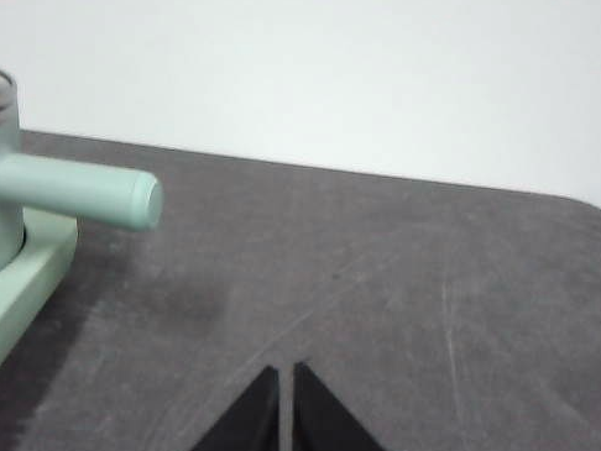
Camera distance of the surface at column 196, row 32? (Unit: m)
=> Around 0.676 m.
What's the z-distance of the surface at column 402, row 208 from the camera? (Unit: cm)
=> About 65.1 cm.
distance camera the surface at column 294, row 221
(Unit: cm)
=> Roughly 56.7 cm from the viewpoint.
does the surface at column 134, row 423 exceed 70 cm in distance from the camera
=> no
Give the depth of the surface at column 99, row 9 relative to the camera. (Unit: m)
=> Roughly 0.661 m from the viewpoint.
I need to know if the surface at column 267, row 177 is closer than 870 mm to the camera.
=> yes
